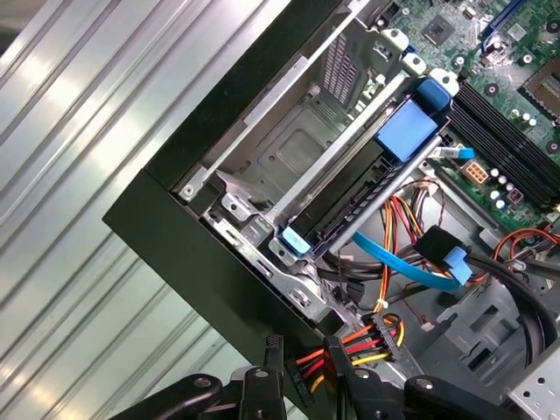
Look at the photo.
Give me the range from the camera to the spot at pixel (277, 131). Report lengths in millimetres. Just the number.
337
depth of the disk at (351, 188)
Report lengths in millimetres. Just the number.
187
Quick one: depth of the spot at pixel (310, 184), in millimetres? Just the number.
190
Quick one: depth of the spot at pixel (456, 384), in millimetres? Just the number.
261
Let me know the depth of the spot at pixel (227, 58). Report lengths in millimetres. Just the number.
345
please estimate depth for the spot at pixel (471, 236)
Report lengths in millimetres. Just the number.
324
